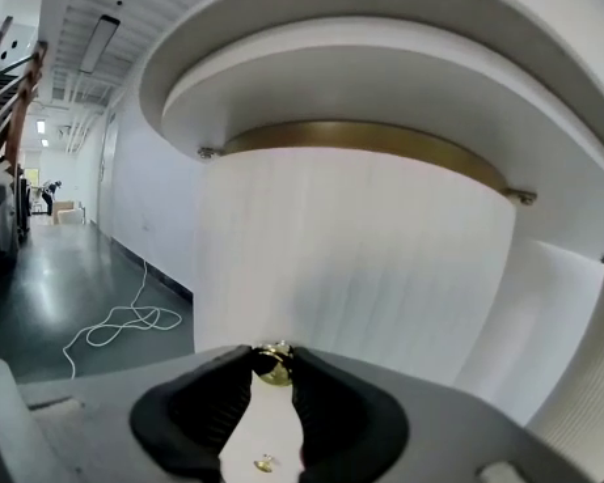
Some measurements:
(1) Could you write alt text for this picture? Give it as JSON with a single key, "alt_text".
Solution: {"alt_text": "Wide-angle view from a gripper with black fingers holding a small gold-coloured knob in front of a white surface, with a long room and a cord on the floor at the left."}
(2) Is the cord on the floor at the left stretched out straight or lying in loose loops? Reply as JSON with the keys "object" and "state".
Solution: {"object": "cord", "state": "lying in loose loops"}
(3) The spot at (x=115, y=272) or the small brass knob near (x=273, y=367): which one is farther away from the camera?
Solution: the spot at (x=115, y=272)
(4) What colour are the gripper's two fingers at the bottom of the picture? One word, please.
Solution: Black
